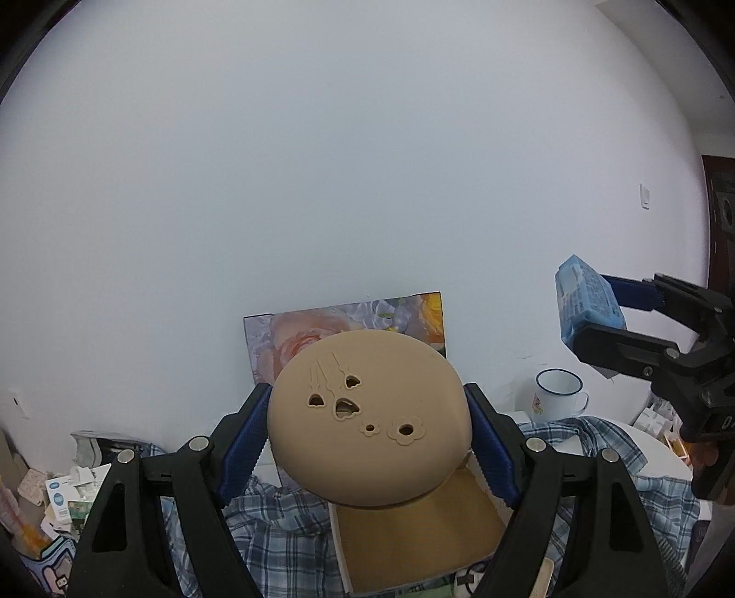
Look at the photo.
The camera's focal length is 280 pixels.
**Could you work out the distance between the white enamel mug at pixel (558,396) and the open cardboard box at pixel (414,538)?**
36.6 centimeters

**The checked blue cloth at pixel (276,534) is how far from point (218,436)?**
37.5 centimeters

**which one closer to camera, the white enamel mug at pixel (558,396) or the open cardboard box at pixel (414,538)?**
the open cardboard box

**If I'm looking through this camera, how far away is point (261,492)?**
37.1 centimeters

